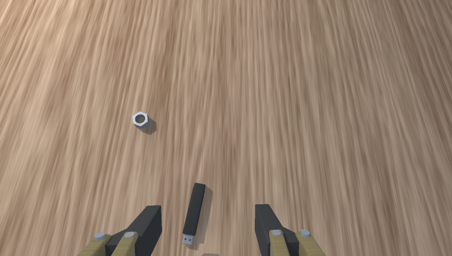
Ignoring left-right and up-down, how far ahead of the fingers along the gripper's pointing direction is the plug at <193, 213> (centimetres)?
About 2.3 cm.
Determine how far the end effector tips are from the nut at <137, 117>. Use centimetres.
About 11.2 cm.
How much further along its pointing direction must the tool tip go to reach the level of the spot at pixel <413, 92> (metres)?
About 0.104 m.
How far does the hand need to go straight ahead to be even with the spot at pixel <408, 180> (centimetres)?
About 5.8 cm.
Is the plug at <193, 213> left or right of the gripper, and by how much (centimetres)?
1.4 cm to the left.
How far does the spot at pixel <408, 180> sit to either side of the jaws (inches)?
7.7 in to the right.
